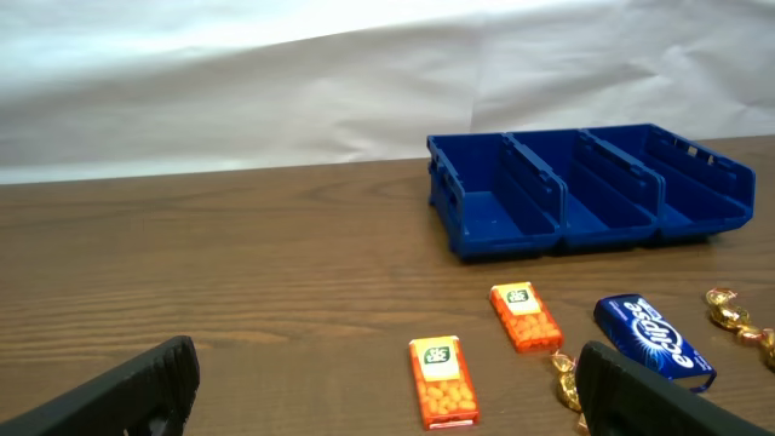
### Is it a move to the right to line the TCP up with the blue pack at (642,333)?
yes

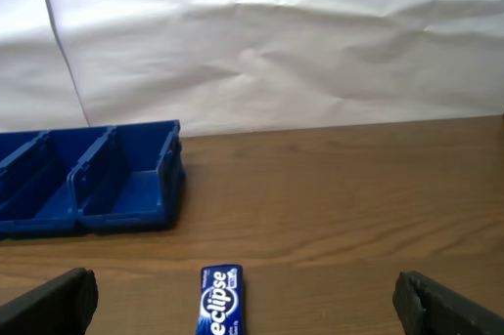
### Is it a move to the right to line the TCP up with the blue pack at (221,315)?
no

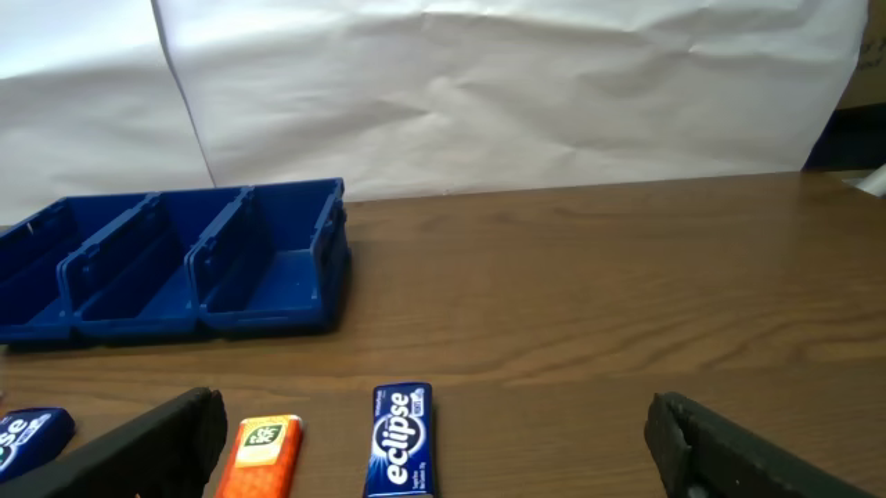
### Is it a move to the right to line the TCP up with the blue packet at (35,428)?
no

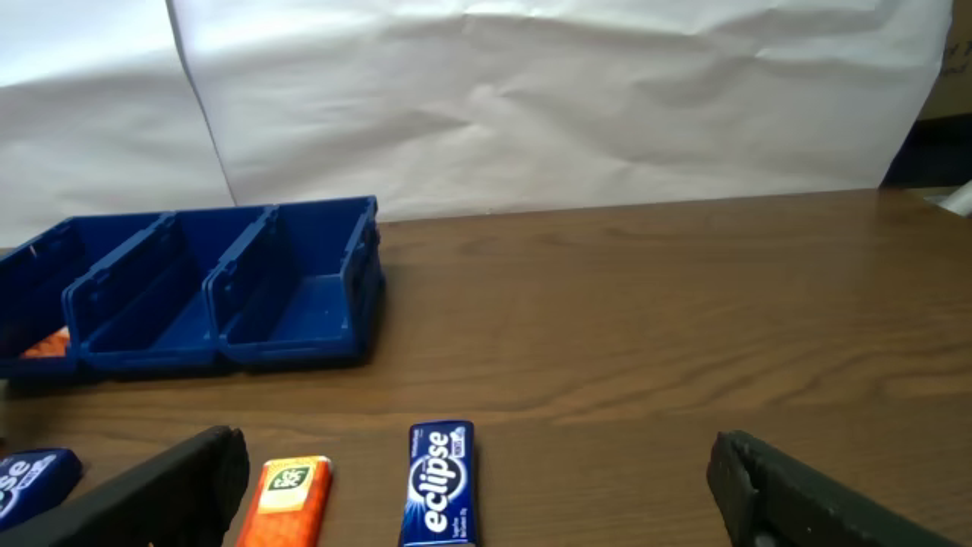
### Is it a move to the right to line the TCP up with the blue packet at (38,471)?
no

